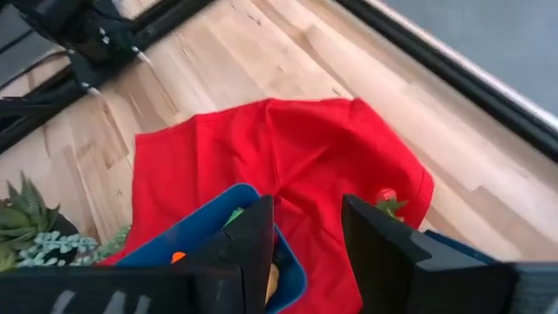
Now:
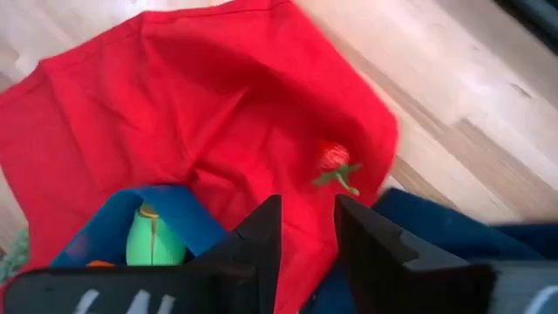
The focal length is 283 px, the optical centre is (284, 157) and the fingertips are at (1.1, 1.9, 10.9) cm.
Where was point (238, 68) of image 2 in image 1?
[325, 133]
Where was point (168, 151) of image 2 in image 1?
[263, 180]
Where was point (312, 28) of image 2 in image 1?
[377, 117]
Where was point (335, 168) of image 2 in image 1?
[387, 201]
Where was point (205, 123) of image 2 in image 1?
[294, 165]
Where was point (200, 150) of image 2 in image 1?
[286, 182]
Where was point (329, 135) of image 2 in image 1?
[382, 182]
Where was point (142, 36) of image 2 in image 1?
[266, 108]
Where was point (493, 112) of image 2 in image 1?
[502, 185]
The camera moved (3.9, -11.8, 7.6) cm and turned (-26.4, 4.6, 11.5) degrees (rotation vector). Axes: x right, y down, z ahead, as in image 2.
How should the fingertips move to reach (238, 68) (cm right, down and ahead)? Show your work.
Same point in image 1: (325, 133)
Lens distortion: small
With the camera's turn undone = (325, 133) rotated by (26.4, -4.6, -11.5) degrees = (286, -20)
Disparity in y = -20 - 68 = -88 px
Pixels from centre = -20 - 157 = -177 px
Depth = (focal length · move down - pixels from centre · move ahead) / disparity = (283 · (-11.8) - (-177) · 7.6) / (-88) = (-3339.4 - (-1345.2)) / (-88) = -1994.2 / (-88) = 22.7 cm
Right of the camera = (x - centre x) · depth / focal length = (238 - 284) · 22.7 / 283 = -3.7 cm
Down from the camera = (y - centre y) · depth / focal length = (68 - 157) · 22.7 / 283 = -7.1 cm
From the fingertips = (right, down, depth) - fingertips = (-3.7, -7.1, 22.7) - (1.1, 1.9, 10.9) = (-4.8, -9.0, 11.8) cm
If I closed now, would that point be between the fingertips? no
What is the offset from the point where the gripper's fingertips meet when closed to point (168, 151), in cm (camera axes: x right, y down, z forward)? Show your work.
Same point in image 1: (263, 180)
Lens distortion: small
With the camera's turn undone = (263, 180) rotated by (26.4, -4.6, -11.5) degrees = (229, 51)
Disparity in y = 51 - 151 = -100 px
Pixels from centre = 51 - 157 = -106 px
Depth = (focal length · move down - pixels from centre · move ahead) / disparity = (283 · (-11.8) - (-106) · 7.6) / (-100) = (-3339.4 - (-805.6)) / (-100) = -2533.8 / (-100) = 25.3 cm
Right of the camera = (x - centre x) · depth / focal length = (168 - 284) · 25.3 / 283 = -10.4 cm
Down from the camera = (y - centre y) · depth / focal length = (151 - 157) · 25.3 / 283 = -0.5 cm
From the fingertips = (right, down, depth) - fingertips = (-10.4, -0.5, 25.3) - (1.1, 1.9, 10.9) = (-11.5, -2.4, 14.4) cm
If I closed now, would that point be between the fingertips? no
